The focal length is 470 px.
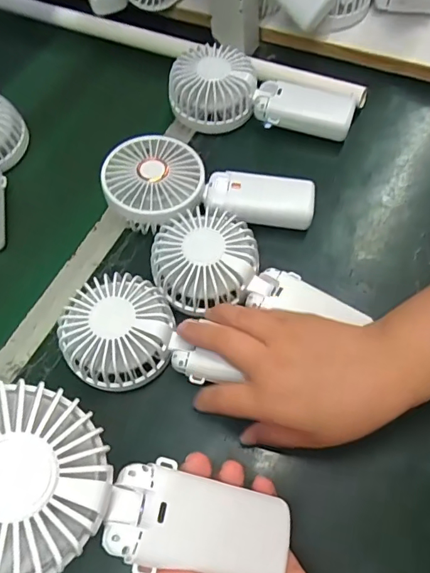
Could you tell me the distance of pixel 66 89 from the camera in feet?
1.899

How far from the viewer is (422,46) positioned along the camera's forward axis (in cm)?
49.1

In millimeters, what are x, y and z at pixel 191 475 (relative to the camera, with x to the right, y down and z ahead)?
(-12, 98, 241)

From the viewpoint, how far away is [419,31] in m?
0.505

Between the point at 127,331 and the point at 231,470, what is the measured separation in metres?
0.135

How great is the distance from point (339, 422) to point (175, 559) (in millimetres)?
130

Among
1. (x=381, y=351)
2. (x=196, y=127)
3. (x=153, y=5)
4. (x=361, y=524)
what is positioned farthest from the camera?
(x=153, y=5)

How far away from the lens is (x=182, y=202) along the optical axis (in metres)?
0.393

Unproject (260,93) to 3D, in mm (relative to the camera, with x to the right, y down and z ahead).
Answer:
(44, -187, 464)

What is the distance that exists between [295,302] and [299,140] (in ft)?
0.654

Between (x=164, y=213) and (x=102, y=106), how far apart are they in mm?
268

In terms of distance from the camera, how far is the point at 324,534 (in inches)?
12.53

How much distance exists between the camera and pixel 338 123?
17.89 inches

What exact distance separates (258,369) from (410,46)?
39.4cm

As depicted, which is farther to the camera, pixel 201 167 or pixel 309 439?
pixel 201 167

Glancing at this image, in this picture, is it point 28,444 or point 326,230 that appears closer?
point 28,444

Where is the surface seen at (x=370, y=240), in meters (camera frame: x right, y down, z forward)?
(0.136, -0.040, 0.415)

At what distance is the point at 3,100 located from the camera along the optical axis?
1.600ft

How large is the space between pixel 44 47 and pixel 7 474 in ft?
1.794

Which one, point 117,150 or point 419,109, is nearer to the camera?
point 117,150

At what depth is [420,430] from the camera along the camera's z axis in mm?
338

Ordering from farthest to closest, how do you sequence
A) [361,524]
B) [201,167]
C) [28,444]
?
[201,167] > [361,524] > [28,444]

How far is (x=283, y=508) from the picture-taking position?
9.97 inches
